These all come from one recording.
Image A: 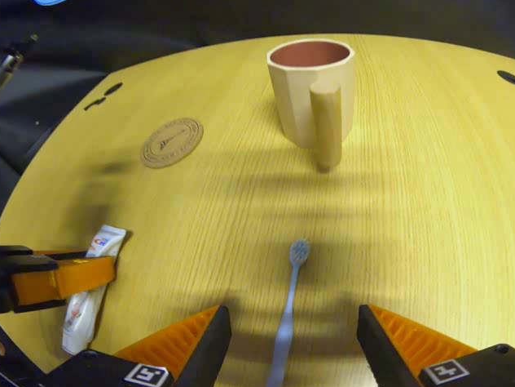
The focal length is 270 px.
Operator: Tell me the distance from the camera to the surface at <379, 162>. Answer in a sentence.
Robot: Its depth is about 22.7 cm.
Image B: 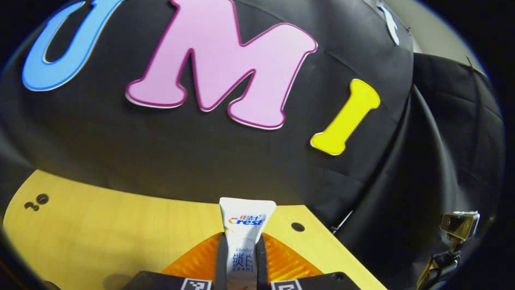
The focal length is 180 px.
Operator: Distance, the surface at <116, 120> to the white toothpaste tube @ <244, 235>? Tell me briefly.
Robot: Close to 35.0 cm.
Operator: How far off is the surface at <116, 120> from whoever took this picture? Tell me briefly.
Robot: 27.1 cm.
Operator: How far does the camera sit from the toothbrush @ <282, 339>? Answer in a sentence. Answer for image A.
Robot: That's 15.9 cm.
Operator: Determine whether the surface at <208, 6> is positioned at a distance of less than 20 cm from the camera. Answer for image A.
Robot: No
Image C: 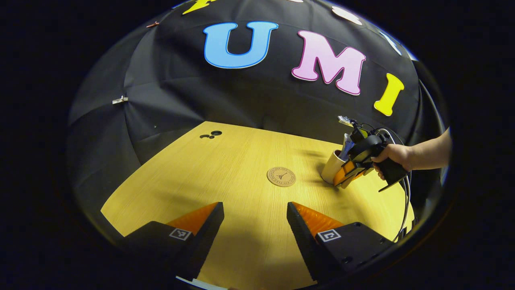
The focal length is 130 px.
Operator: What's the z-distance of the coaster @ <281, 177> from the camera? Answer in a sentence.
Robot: That's 36.7 cm.
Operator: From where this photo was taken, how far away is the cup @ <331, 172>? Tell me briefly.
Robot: Approximately 33.5 cm.
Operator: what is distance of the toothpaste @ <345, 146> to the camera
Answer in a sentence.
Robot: I'd estimate 29.8 cm.
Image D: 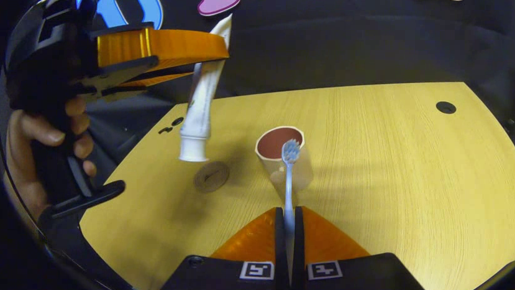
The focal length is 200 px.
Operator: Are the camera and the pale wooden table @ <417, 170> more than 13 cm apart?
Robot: Yes
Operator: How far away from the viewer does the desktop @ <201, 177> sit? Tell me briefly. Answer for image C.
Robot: 32.1 cm.
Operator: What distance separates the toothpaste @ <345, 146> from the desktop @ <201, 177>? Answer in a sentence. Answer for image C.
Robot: The distance is about 41.3 cm.
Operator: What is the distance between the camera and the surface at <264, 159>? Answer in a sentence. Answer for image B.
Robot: I'd estimate 47.3 cm.
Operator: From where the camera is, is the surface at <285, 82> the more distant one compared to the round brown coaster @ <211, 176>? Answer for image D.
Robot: Yes
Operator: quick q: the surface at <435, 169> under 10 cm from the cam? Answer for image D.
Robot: No
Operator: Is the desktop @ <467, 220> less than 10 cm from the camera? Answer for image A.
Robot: No
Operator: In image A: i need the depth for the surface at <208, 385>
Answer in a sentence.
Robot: I'd say 8.8 cm.
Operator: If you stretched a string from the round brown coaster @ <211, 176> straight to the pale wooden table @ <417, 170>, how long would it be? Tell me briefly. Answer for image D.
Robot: Straight line: 40.7 cm.
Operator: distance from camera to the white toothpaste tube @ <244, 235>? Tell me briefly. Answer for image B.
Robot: 11.4 cm or so.
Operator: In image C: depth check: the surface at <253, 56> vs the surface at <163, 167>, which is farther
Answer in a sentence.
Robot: I think the surface at <253, 56>.
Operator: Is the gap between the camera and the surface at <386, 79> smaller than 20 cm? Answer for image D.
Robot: No
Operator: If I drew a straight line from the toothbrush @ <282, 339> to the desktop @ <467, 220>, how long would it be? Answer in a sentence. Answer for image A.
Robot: It comes to 18.5 cm.
